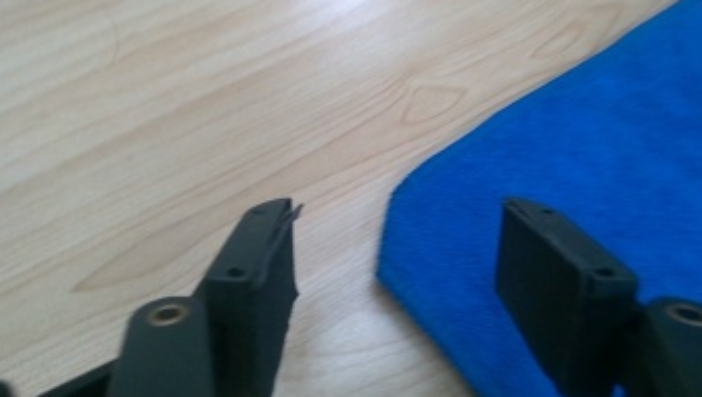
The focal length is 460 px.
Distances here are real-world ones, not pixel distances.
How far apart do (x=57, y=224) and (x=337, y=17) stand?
0.452 ft

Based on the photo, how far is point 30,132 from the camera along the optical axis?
0.544 ft

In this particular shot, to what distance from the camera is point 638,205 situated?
0.160 metres

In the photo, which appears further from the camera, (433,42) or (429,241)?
(433,42)

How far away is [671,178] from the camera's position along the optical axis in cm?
16.6

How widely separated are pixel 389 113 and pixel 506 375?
102 millimetres

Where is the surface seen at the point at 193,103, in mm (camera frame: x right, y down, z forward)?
(-61, -37, 176)

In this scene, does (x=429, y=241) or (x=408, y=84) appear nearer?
(x=429, y=241)

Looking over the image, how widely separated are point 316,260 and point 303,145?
1.79 inches

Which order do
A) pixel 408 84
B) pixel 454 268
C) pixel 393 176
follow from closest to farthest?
1. pixel 454 268
2. pixel 393 176
3. pixel 408 84

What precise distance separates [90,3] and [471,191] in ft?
0.593

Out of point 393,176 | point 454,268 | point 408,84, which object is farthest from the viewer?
point 408,84

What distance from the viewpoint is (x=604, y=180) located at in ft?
0.541

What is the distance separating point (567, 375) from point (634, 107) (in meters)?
0.148

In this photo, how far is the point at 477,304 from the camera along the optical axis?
0.139m

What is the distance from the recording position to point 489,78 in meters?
0.190

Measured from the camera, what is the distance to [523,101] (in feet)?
0.595

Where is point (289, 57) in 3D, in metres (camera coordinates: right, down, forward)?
(-0.026, -0.059, 0.189)

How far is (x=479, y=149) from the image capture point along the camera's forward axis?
6.63 inches

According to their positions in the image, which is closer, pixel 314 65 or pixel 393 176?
pixel 393 176

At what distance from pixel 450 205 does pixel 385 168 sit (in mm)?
28

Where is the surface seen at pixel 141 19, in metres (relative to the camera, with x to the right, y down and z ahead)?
(-0.090, -0.077, 0.195)

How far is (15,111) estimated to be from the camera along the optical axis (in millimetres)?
170
